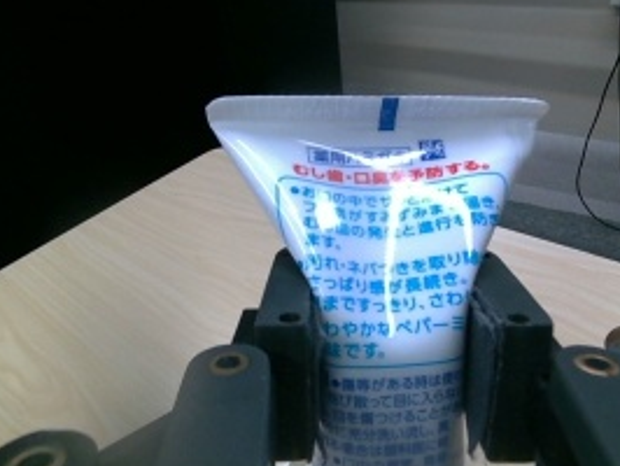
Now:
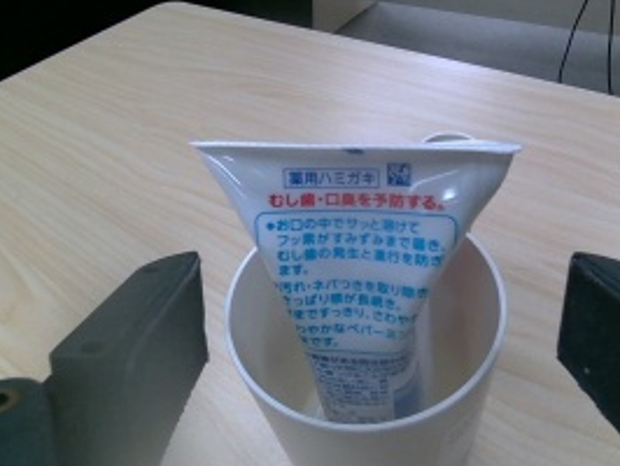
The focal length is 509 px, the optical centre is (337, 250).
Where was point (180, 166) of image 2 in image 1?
[229, 315]
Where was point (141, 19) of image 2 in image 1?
[196, 165]
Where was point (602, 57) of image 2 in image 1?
[617, 161]
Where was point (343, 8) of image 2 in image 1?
hidden
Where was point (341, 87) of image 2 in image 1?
hidden
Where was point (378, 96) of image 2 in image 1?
hidden
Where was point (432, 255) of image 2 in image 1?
moved
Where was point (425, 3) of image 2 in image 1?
hidden
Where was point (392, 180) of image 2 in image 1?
moved
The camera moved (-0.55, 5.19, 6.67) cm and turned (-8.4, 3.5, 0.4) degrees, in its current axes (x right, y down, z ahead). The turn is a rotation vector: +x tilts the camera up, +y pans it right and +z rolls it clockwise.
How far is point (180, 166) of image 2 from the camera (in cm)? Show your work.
Same point in image 1: (229, 315)
Lens distortion: small
With the camera's turn undone = (229, 315) rotated by (8.4, -3.5, -0.4) degrees = (197, 241)
Parallax in y = 241 - 166 = 75 px
Pixels from centre = 241 - 250 = -9 px
Depth = (focal length · move down - pixels from centre · move ahead) / parallax = (509 · 5.19 - (-9) · 6.67) / 75 = (2641.71 - (-60.03)) / 75 = 2701.74 / 75 = 36.0 cm
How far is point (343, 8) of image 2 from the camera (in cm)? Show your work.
Same point in image 1: hidden, so can't triangulate
Depth by eye ≈ 189.3 cm
